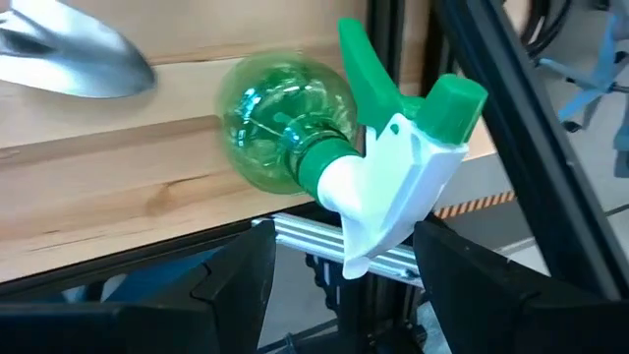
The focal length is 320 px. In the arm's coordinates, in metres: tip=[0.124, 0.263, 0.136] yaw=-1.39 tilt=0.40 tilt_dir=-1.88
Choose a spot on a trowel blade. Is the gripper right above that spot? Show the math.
Trowel blade: at (68, 59)
Spot straight below the gripper: (279, 124)
Error right in the picture ≈ -0.108 m
Error up in the picture ≈ 0.036 m
Picture right, in the arm's axes = (cos(yaw), sin(yaw)) = (cos(-1.39), sin(-1.39)) = (0.180, -0.984)
Picture up, in the arm's axes = (-sin(yaw), cos(yaw)) = (0.984, 0.180)
Move = error right × picture right + error up × picture up = -0.108 × (0.180, -0.984) + 0.036 × (0.984, 0.180) = (0.016, 0.113) m
Goal = tip + move = (0.124, 0.263) + (0.016, 0.113) = (0.140, 0.376) m
Distance to move = √(0.016² + 0.113²) = 0.114 m
Lined up (within 0.02 m)? 0.114 ≥ 0.02, so no
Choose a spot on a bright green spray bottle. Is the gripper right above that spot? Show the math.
Bright green spray bottle: at (285, 124)
Spot straight below the gripper: (279, 124)
Error right in the picture ≈ 0.004 m
Error up in the picture ≈ -0.001 m
Picture right, in the arm's axes = (cos(yaw), sin(yaw)) = (cos(-1.39), sin(-1.39)) = (0.180, -0.984)
Picture up, in the arm's axes = (-sin(yaw), cos(yaw)) = (0.984, 0.180)
Move = error right × picture right + error up × picture up = 0.004 × (0.180, -0.984) + (-0.001) × (0.984, 0.180) = (0.000, -0.004) m
Goal = tip + move = (0.124, 0.263) + (0.000, -0.004) = (0.124, 0.259) m
Distance to move = √(0.000² + (-0.004)²) = 0.004 m
Lined up (within 0.02 m)? 0.004 < 0.02, so yes
